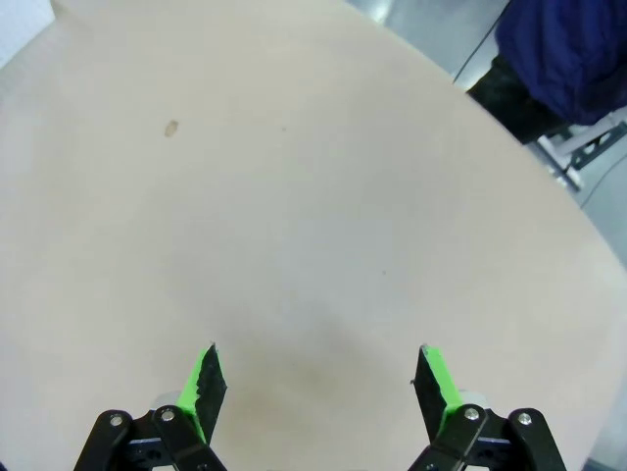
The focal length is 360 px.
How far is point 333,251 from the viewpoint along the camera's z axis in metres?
0.281

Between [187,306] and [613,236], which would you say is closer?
[187,306]

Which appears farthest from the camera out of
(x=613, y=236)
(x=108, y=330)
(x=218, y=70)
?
(x=613, y=236)

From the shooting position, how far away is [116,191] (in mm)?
258

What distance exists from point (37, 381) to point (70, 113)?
0.794ft

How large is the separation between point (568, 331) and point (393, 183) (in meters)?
0.252

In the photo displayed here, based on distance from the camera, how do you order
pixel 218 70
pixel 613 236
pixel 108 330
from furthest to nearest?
pixel 613 236
pixel 218 70
pixel 108 330

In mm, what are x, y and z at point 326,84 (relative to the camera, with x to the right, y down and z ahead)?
(8, -149, 309)

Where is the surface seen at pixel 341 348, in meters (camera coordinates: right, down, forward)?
(0.018, 0.080, 0.268)

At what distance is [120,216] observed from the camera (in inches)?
10.08

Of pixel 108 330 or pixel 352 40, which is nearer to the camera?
pixel 108 330

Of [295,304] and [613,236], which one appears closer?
[295,304]

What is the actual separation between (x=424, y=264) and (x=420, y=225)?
0.034m

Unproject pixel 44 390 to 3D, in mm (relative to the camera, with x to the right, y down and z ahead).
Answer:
(-227, 120, 215)

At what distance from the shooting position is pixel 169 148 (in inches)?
10.73

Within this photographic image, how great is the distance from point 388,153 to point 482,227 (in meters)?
0.112

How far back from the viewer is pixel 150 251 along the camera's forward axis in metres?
0.256

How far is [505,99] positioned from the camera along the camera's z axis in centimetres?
61.6

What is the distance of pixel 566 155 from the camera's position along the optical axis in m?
1.172

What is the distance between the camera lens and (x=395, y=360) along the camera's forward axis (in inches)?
10.76

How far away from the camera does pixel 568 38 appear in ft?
1.209

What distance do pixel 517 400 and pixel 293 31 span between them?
1.402ft

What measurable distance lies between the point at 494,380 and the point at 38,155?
47.1cm
